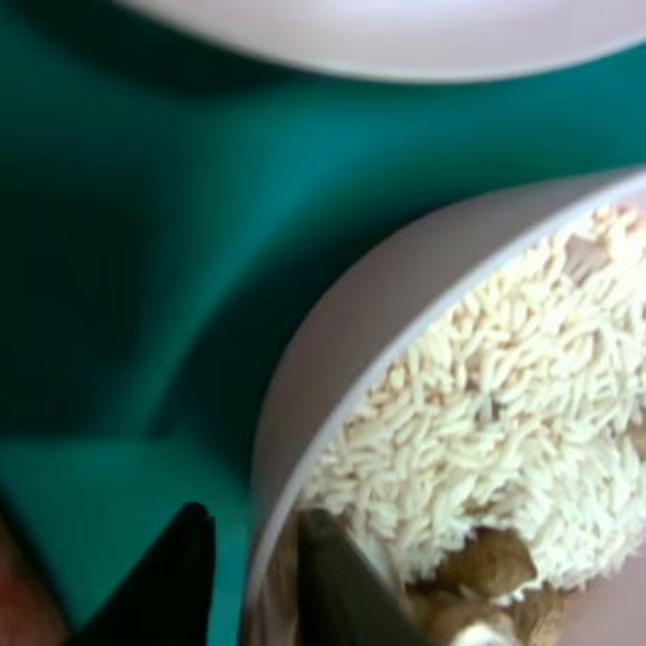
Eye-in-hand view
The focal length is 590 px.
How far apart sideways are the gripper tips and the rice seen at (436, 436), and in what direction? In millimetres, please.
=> 34 mm to the right
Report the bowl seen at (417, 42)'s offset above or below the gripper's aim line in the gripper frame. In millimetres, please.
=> 72 mm up
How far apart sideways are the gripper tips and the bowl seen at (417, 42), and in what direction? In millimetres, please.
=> 25 mm to the right
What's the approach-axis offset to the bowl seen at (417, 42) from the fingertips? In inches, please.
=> 1.1 in
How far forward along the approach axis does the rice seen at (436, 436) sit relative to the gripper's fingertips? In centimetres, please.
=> 1.6 cm
